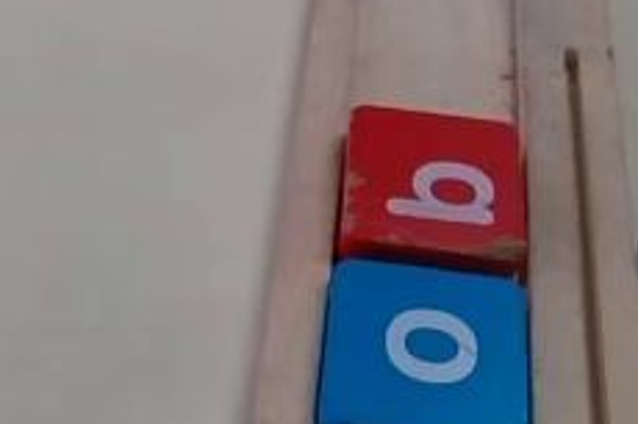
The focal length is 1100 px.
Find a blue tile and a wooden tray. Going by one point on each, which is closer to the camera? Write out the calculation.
Blue tile: pixel (428, 345), depth ~ 16.3 cm
Wooden tray: pixel (414, 23), depth ~ 22.3 cm
Compare the depths: 16.3 < 22.3
Closer to the camera: blue tile
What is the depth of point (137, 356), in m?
0.177
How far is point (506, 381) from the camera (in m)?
0.158
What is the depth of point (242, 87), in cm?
21.7
